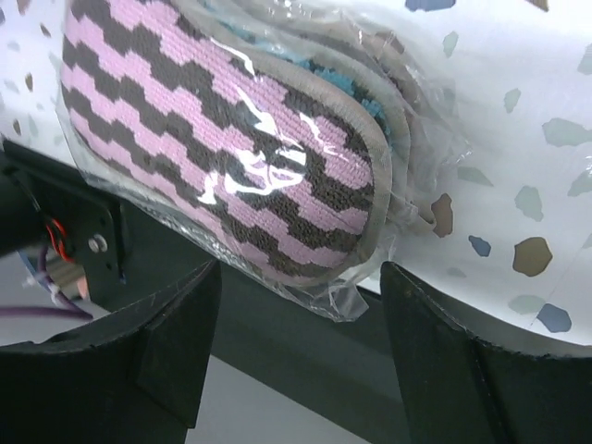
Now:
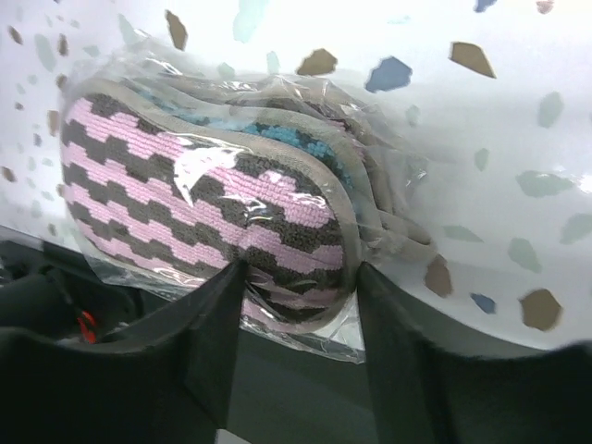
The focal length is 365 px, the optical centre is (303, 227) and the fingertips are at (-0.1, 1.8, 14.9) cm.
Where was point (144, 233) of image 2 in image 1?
[153, 145]
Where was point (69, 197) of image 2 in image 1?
[67, 81]
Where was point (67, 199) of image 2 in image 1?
[64, 83]
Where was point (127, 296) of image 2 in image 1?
[105, 209]
